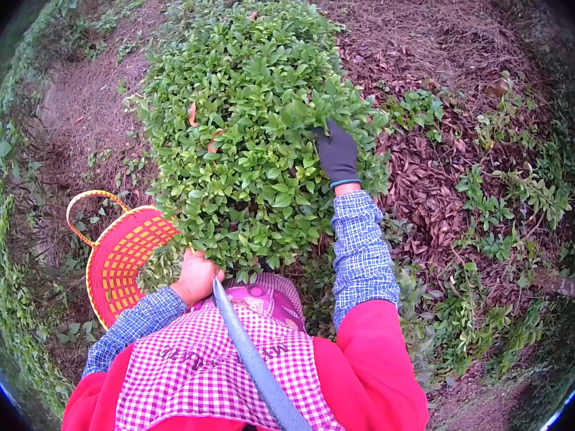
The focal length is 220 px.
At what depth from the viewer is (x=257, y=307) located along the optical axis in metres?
0.423

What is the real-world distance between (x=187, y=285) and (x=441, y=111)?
1.259 m

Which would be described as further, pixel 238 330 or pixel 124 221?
pixel 124 221

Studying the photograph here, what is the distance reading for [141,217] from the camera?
52.8 centimetres

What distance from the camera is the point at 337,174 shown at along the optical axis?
0.400m

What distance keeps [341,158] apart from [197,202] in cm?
31.6

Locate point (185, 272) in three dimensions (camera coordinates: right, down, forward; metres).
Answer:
(-0.214, 0.121, 0.420)

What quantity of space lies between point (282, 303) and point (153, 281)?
0.500 metres

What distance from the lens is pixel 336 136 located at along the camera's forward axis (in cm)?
39.3

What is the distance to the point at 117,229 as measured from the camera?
48.6 cm

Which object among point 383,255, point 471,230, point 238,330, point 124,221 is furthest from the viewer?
point 471,230

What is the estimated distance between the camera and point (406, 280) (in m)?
0.613

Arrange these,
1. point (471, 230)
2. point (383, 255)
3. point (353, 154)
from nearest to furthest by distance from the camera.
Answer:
point (383, 255), point (353, 154), point (471, 230)

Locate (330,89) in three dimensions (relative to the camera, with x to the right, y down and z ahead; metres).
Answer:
(0.094, -0.277, 0.423)

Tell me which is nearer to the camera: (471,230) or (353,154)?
(353,154)

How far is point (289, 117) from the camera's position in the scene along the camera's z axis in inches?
16.45

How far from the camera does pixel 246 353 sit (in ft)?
0.767

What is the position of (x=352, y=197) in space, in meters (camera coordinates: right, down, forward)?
(0.113, -0.032, 0.375)

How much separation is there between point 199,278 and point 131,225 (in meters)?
0.309

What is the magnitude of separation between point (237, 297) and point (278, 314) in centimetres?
9.7

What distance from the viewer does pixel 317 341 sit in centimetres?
26.2

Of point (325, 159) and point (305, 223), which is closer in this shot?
point (325, 159)

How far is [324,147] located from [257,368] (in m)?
0.380
